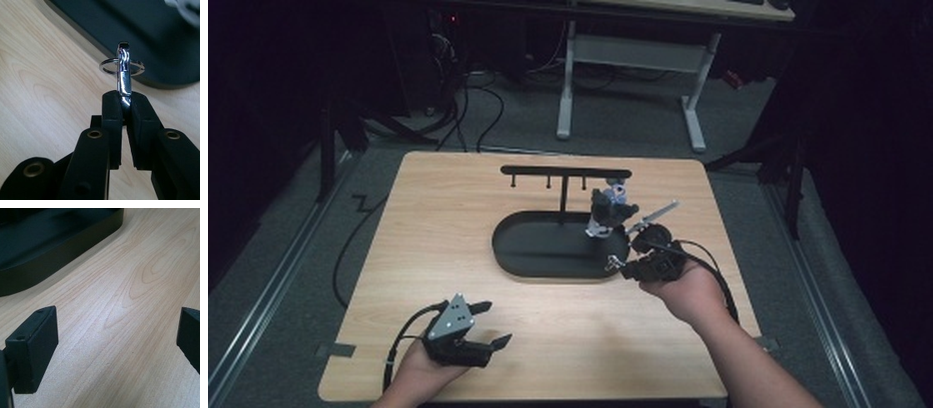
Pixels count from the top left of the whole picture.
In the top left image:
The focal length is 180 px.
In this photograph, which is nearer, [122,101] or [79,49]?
[122,101]

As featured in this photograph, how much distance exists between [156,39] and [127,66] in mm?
157

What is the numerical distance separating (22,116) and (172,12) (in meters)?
0.236

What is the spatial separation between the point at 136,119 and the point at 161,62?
0.542 ft

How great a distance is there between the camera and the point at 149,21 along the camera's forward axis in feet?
0.764

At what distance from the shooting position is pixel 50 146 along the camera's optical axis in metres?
0.226

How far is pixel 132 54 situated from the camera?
0.755 ft

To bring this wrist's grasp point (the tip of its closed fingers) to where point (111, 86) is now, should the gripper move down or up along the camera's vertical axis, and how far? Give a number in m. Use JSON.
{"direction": "up", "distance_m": 0.024}

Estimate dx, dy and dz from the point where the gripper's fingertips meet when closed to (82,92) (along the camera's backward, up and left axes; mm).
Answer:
(-120, 15, 35)

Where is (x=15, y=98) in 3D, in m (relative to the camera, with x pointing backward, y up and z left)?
(-0.242, 0.003, 0.111)

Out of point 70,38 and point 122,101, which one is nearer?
point 122,101

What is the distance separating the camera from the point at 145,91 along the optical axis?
223 millimetres

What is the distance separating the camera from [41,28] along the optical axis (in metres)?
0.254

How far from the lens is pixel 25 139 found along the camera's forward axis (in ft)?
0.759

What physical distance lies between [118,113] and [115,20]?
194 millimetres

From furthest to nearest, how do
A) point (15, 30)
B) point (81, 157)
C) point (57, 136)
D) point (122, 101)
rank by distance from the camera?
point (15, 30) > point (57, 136) > point (122, 101) > point (81, 157)

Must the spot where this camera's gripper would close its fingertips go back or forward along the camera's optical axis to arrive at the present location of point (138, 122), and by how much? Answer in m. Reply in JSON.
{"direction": "back", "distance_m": 0.035}

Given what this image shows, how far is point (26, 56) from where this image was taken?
25.0 centimetres

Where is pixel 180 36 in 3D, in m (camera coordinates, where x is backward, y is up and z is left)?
(-0.225, 0.081, -0.102)

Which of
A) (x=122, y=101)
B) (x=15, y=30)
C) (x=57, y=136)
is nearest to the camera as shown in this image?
(x=122, y=101)

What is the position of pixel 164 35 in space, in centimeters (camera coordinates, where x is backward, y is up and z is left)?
(-22.7, 8.3, -8.3)

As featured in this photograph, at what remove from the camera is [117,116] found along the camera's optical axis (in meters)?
0.079

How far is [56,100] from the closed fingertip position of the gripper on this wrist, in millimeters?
141

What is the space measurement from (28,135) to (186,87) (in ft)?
0.675

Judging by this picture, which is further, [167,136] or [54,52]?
[54,52]

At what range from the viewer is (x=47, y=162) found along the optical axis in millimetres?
61

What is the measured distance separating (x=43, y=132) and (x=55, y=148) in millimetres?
24
